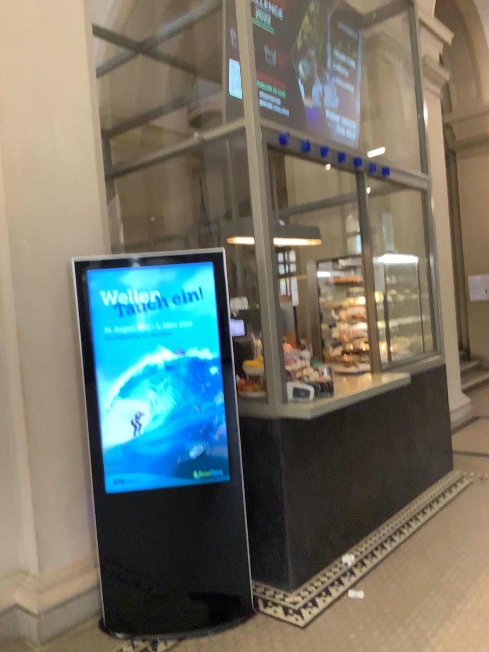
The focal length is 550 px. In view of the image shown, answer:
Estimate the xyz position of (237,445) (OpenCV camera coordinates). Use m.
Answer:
(-0.05, 0.66, 2.99)

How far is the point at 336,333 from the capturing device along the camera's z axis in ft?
13.1

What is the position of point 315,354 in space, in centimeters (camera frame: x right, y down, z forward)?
(53, 23, 414)

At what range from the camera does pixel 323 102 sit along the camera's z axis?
431 centimetres

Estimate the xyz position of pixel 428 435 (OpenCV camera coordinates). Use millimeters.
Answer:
(1478, 903, 4438)

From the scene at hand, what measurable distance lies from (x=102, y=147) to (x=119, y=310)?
3.39 feet

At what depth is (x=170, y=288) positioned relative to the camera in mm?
2738

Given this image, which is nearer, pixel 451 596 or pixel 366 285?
pixel 451 596

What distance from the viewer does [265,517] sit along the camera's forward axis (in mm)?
2959

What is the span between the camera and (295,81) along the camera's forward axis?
3975 millimetres

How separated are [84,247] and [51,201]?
0.29 meters

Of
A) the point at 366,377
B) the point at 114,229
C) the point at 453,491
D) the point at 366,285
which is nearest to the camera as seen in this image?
the point at 114,229

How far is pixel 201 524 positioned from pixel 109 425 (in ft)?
2.24

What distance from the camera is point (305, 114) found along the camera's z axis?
4043 millimetres

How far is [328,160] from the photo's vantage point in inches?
138

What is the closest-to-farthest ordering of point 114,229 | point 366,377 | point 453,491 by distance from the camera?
point 114,229, point 366,377, point 453,491

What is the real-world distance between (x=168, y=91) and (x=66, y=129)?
44.1 inches

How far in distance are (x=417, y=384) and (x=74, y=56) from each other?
10.7 feet

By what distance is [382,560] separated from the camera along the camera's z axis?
10.4ft

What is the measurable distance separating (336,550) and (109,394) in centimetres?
166

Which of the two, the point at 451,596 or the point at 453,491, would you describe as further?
the point at 453,491

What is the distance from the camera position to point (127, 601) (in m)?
2.66

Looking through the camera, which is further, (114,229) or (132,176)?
(132,176)
